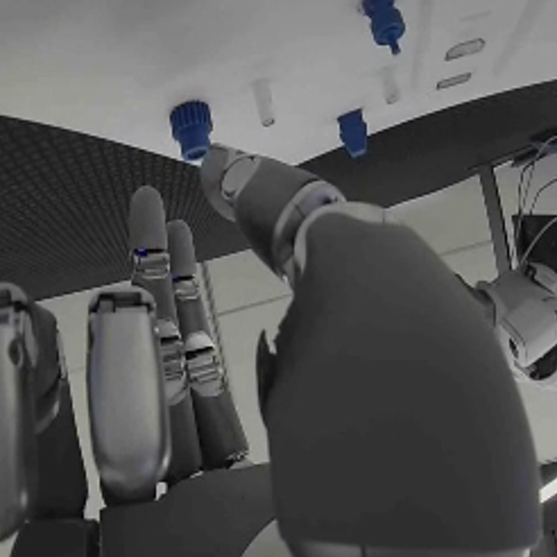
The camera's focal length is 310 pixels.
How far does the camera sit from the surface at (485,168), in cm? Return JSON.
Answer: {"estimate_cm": 73.8}
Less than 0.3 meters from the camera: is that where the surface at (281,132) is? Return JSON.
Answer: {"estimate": true}
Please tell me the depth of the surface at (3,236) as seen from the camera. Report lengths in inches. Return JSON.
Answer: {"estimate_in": 8.3}
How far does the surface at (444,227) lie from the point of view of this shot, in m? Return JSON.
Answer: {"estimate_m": 1.265}
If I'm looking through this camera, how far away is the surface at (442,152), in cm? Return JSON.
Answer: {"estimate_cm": 45.5}
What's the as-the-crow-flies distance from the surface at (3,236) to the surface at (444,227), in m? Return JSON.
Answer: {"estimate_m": 1.464}
